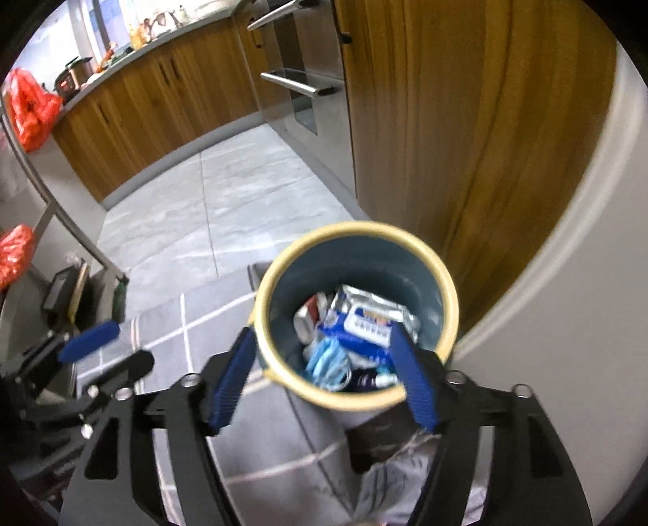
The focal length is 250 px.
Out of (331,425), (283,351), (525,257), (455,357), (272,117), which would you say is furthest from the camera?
(272,117)

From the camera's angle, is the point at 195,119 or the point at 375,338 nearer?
the point at 375,338

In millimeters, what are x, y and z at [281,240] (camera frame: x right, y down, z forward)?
(-128, -81, 738)

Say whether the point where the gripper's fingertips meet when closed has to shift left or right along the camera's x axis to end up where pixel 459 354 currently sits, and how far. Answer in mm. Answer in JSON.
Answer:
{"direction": "right", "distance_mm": 151}

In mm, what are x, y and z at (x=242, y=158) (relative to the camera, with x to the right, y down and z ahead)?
(-402, -533, 1098)

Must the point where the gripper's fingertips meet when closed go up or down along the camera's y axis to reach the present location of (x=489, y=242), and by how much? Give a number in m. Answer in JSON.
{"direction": "up", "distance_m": 0.067}

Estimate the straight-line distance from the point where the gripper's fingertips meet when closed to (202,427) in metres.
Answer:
0.081

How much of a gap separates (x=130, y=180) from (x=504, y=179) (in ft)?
5.687

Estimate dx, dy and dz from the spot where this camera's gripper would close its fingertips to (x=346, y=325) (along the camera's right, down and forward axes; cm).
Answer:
(3.6, 6.3, 28.6)

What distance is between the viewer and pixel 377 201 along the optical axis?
51.9 cm

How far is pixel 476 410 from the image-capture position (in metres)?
0.057

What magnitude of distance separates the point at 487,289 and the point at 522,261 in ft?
0.293

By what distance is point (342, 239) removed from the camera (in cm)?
37.8

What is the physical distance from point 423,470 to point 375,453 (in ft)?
0.431

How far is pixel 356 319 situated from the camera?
16.57 inches

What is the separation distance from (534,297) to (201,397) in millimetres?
182

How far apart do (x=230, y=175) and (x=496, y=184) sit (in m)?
1.064

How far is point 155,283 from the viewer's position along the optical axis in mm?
725

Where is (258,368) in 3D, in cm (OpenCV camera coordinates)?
(-8.5, 13.1, 29.5)

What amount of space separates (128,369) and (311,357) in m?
0.322

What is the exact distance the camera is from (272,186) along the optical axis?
90.5 cm

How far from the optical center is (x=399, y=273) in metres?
0.387

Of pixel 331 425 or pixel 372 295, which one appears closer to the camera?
pixel 331 425

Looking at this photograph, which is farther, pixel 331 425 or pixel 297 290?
pixel 297 290

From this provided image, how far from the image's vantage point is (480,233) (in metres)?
0.272

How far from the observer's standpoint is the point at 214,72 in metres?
0.931

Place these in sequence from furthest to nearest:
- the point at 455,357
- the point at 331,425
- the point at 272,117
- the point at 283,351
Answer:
the point at 272,117 > the point at 283,351 > the point at 331,425 > the point at 455,357
